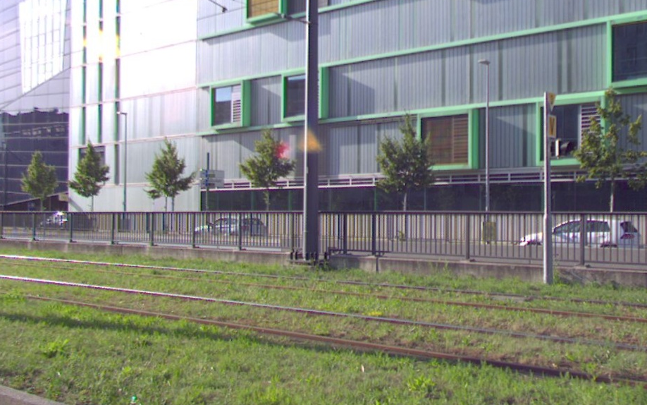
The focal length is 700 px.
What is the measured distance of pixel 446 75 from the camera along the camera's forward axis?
1583 inches

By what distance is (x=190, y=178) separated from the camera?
2200 inches

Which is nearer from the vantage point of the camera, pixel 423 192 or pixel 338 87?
pixel 423 192

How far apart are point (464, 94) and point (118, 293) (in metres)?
30.3

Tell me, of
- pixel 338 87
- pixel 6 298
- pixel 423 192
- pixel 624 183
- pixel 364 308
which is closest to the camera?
pixel 364 308

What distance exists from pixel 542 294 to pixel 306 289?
4.29m

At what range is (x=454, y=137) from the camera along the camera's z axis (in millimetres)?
39126

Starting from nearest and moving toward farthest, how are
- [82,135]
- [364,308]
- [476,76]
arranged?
[364,308] → [476,76] → [82,135]

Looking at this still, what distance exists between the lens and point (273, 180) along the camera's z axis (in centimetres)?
4263

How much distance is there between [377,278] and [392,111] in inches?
1139

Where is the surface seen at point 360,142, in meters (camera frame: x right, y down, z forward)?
(2.38, -3.72, 44.44)

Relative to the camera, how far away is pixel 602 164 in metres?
28.0

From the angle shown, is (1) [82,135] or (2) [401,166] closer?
(2) [401,166]

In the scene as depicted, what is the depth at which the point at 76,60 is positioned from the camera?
220 ft

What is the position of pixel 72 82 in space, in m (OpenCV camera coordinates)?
(-22.95, -10.76, 67.37)

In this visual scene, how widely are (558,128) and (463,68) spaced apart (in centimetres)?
2786

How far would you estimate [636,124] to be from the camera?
1095 inches

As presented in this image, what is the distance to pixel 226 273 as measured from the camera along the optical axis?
16.9m

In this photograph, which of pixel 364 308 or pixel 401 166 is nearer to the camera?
pixel 364 308

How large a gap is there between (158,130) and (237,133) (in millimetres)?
10072

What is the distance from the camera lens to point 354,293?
40.2 ft

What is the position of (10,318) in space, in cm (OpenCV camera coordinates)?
(-409, 147, 967)

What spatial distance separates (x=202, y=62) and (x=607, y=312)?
49.1 metres
